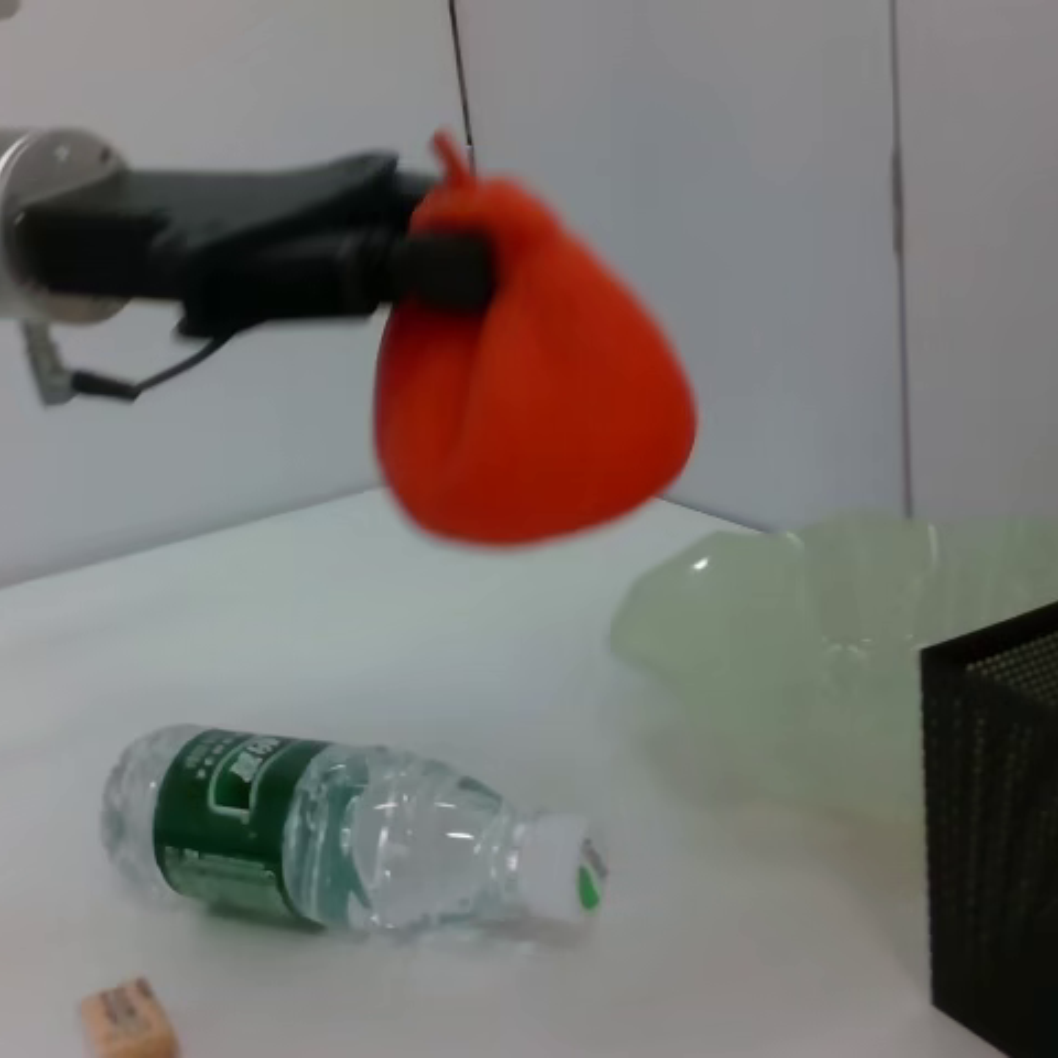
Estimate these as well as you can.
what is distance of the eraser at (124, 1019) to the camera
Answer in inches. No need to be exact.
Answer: About 16 in.
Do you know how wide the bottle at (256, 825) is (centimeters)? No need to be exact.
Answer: Just about 6 cm.
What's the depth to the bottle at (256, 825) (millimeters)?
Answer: The depth is 439 mm.
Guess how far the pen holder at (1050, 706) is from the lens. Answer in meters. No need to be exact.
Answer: It's 0.31 m away.
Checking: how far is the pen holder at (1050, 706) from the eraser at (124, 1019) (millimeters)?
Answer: They're about 280 mm apart.
